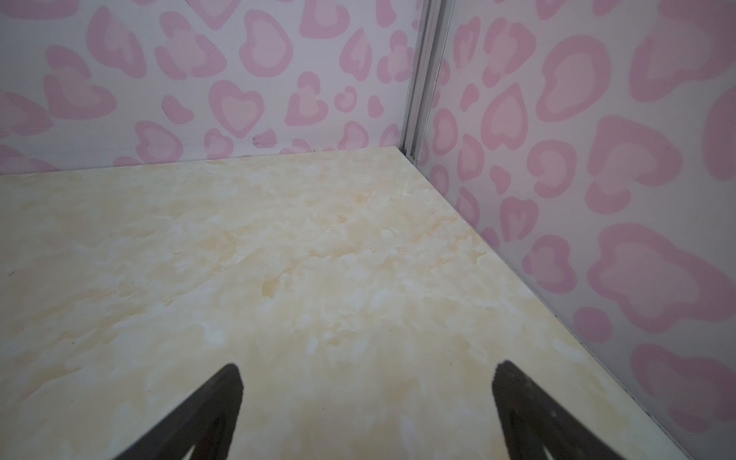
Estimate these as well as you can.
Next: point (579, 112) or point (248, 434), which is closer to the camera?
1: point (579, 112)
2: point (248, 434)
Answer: 2
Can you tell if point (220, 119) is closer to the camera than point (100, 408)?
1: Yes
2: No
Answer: 2
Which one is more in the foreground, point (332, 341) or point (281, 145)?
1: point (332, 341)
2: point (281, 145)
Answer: 1
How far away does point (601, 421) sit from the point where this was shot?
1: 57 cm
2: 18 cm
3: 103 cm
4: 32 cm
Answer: 2
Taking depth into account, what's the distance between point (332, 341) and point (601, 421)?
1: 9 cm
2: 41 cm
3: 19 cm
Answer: 3
